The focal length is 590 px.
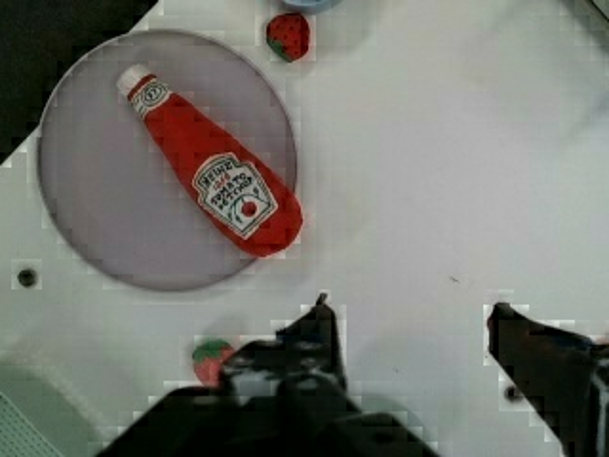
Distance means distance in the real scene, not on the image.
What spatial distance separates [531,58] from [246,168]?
12.06 inches

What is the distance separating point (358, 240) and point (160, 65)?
0.810ft

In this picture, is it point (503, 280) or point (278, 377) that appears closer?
point (278, 377)

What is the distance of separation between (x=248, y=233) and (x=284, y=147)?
0.11 metres

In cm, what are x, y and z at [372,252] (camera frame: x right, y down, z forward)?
(6.5, 2.3, 56.8)

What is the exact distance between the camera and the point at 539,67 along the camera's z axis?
0.58 m

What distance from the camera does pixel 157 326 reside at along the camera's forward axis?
56.0 centimetres

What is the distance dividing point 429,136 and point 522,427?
0.29 metres

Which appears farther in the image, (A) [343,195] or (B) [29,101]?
(B) [29,101]

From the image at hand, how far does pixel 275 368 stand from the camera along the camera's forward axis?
124 millimetres

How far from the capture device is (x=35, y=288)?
552 millimetres

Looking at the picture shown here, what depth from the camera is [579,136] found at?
580mm

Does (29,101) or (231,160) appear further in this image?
(29,101)

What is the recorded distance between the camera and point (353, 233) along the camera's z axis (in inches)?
22.32

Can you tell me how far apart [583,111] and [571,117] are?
13mm

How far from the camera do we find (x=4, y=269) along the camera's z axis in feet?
1.80

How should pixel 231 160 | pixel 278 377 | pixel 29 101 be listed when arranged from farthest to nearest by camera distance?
pixel 29 101, pixel 231 160, pixel 278 377

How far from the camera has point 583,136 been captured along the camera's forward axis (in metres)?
0.58

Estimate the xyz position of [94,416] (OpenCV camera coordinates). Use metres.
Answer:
(-0.198, 0.177, 0.557)

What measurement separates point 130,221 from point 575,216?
16.92 inches

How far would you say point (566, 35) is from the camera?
579 mm

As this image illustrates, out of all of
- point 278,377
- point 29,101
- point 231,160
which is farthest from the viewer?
point 29,101

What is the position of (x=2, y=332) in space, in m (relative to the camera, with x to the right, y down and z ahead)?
(-0.281, 0.097, 0.550)
